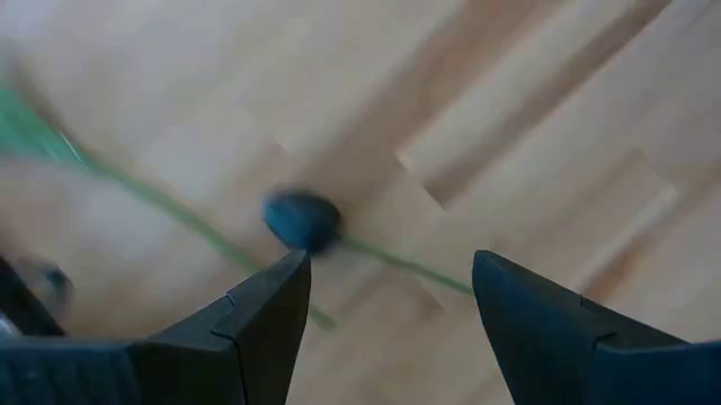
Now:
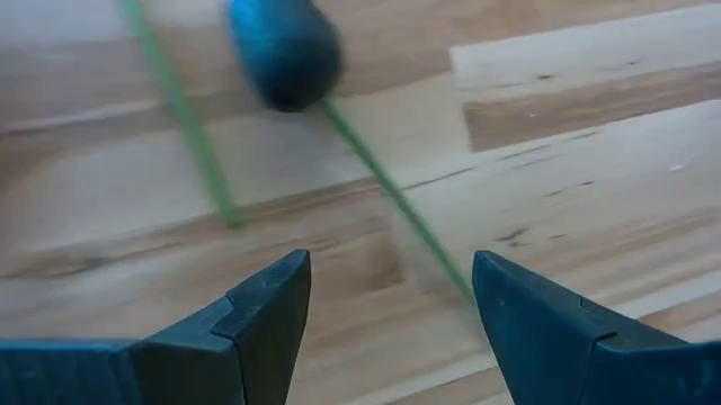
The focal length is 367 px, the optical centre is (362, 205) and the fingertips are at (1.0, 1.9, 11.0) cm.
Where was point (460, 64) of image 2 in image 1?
[408, 165]
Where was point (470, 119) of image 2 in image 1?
[432, 192]
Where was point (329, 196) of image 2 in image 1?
[376, 284]
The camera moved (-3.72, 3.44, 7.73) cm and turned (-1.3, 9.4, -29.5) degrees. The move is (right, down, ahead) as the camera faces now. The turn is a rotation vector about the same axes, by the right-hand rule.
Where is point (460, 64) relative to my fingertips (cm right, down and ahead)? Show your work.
In image 1: (408, 165)
Lens distortion: small
With the camera's turn undone = (408, 165) rotated by (1.3, -9.4, 29.5) degrees = (366, 170)
Shift in y = 170 - 64 = 106 px
Pixels from centre = 170 - 205 = -35 px
Depth = (focal length · move down - pixels from centre · move ahead) / shift = (367 · 3.44 - (-35) · 7.73) / 106 = (1262.48 - (-270.55)) / 106 = 1533.03 / 106 = 14.5 cm
Right of the camera = (x - centre x) · depth / focal length = (460 - 362) · 14.5 / 367 = 3.9 cm
Down from the camera = (y - centre y) · depth / focal length = (64 - 205) · 14.5 / 367 = -5.6 cm
From the fingertips = (right, down, depth) - fingertips = (3.9, -5.6, 14.5) - (1.0, 1.9, 11.0) = (2.9, -7.5, 3.5) cm
Between the fingers? no
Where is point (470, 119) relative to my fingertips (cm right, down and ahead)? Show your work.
In image 1: (432, 192)
Lens distortion: small
With the camera's turn undone = (432, 192) rotated by (1.3, -9.4, 29.5) degrees = (373, 205)
Shift in x = 373 - 470 = -97 px
Pixels from centre = 373 - 362 = 11 px
Depth = (focal length · move right - pixels from centre · move ahead) / shift = (367 · (-3.72) - 11 · 7.73) / (-97) = (-1365.24 - 85.03) / (-97) = -1450.27 / (-97) = 15.0 cm
Right of the camera = (x - centre x) · depth / focal length = (470 - 362) · 15.0 / 367 = 4.4 cm
Down from the camera = (y - centre y) · depth / focal length = (119 - 205) · 15.0 / 367 = -3.5 cm
From the fingertips = (right, down, depth) - fingertips = (4.4, -3.5, 15.0) - (1.0, 1.9, 11.0) = (3.4, -5.4, 4.0) cm
Between the fingers? no
